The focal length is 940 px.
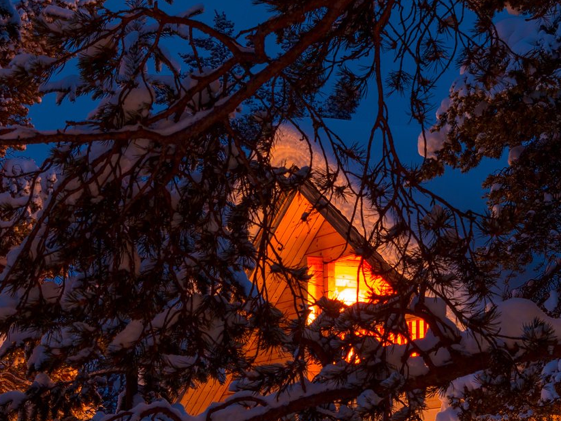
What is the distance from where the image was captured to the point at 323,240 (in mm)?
17267

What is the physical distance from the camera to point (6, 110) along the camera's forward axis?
11822 millimetres

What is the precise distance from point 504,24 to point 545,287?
10.4ft

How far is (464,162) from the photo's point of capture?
929cm

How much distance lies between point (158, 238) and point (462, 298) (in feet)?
25.0

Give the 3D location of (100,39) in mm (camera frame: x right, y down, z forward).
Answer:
(-858, -824, 4861)

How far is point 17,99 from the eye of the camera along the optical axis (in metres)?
11.0

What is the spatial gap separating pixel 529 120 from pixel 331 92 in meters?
1.84

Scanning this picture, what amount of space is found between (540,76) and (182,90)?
3091 mm

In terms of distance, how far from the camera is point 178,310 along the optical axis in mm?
5495

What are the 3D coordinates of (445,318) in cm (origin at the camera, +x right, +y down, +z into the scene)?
(88, 58, 494)

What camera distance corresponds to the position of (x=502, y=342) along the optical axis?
14.8 ft

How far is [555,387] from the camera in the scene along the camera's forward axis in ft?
31.7

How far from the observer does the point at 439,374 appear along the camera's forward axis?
4.61 m

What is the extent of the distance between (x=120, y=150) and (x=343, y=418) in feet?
5.96

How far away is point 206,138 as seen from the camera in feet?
17.9

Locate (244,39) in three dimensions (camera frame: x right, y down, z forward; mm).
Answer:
(-204, -1042, 6010)

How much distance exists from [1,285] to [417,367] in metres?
2.14
